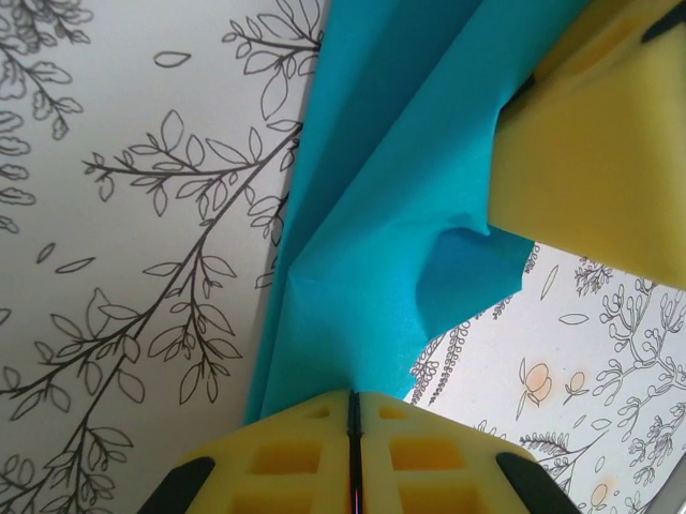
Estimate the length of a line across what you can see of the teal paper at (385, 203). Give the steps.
Physical span ≈ 3.9 cm
Opposite edges: (293, 183), (487, 226)
Span in pixels = sqrt((487 - 293)^2 + (226 - 183)^2) = 199 px
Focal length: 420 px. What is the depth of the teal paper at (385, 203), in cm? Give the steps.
Distance = focal length * physical span / span in pixels = 420 * 3.9 / 199 = 8.2 cm
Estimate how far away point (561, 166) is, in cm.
6.0
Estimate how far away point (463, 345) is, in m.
0.110
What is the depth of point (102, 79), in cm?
6.5
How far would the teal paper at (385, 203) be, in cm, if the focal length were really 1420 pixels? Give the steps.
Distance = focal length * physical span / span in pixels = 1420 * 3.9 / 199 = 27.8 cm
